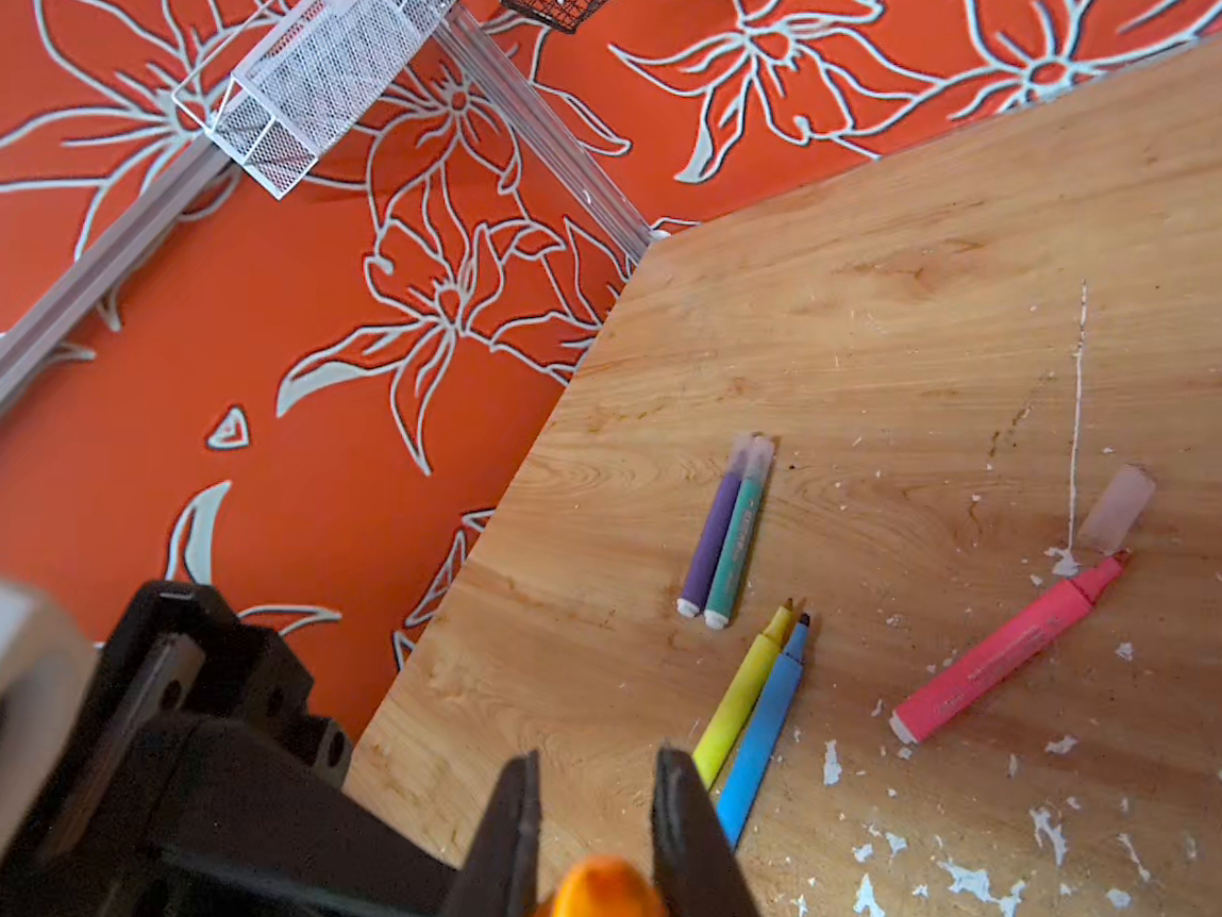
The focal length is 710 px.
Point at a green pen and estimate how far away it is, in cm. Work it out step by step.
Location: (732, 564)
Opposite edges: (713, 628), (767, 438)
Span in the image = √((767 - 713)² + (628 - 438)²) = 198 px
True span ≈ 13.8 cm
Depth = focal length × true span / span in the image = 710 × 13.8 / 198 = 49.5 cm
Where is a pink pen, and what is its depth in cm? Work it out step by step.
Location: (1065, 603)
Opposite edges: (897, 733), (1129, 555)
Span in the image = √((1129 - 897)² + (733 - 555)²) = 292 px
True span ≈ 12.4 cm
Depth = focal length × true span / span in the image = 710 × 12.4 / 292 = 30.2 cm
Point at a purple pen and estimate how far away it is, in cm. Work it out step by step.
Location: (739, 457)
Opposite edges: (685, 616), (751, 434)
Span in the image = √((751 - 685)² + (616 - 434)²) = 194 px
True span ≈ 13.8 cm
Depth = focal length × true span / span in the image = 710 × 13.8 / 194 = 50.5 cm
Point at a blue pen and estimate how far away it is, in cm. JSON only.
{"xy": [746, 771], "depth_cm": 36.8}
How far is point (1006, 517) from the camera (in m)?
0.363
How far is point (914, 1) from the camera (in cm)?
57.4
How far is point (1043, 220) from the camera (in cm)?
47.0
